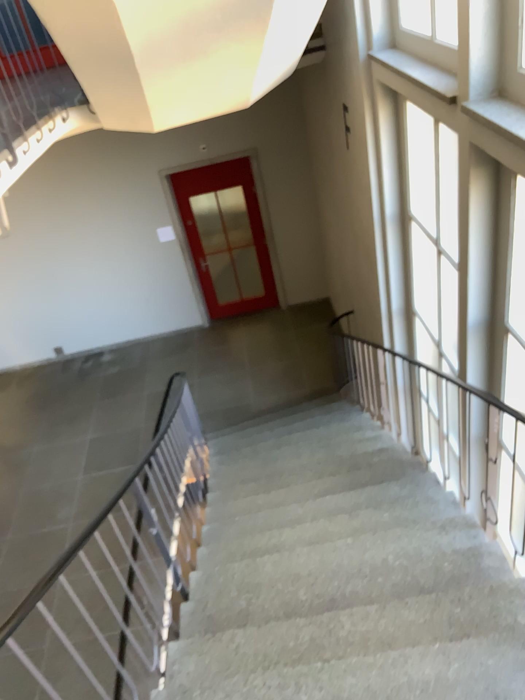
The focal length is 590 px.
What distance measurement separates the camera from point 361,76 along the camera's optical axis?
427 centimetres

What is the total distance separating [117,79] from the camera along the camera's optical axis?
3592 millimetres

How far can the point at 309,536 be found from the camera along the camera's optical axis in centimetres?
348

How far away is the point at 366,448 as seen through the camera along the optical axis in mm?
4801

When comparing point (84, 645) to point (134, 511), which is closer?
point (84, 645)

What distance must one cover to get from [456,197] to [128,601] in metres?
2.46

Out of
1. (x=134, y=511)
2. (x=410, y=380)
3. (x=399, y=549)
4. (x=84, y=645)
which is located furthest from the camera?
(x=410, y=380)

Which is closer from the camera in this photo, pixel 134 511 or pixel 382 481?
pixel 134 511

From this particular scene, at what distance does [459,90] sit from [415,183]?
1.71 m

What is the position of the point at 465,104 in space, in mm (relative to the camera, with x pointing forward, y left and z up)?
(2639, -906, 1061)

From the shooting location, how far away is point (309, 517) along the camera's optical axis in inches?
148

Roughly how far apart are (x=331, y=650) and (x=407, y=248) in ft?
10.4

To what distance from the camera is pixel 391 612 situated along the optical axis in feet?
8.51

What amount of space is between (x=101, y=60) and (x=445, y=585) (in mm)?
3263

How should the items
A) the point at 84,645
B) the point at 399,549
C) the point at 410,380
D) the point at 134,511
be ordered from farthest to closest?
the point at 410,380
the point at 399,549
the point at 134,511
the point at 84,645

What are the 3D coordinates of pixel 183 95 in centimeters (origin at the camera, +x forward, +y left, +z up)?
(405, 53, 168)

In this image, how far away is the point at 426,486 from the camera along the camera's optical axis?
382cm

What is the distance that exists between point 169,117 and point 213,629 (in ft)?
11.5

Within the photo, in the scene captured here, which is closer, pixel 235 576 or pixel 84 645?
pixel 84 645

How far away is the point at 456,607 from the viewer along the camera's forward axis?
2529mm

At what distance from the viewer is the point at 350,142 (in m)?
4.89

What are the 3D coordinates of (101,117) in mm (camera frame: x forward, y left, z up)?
(4320, 1165, 1638)

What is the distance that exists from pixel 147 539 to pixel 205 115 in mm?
3212
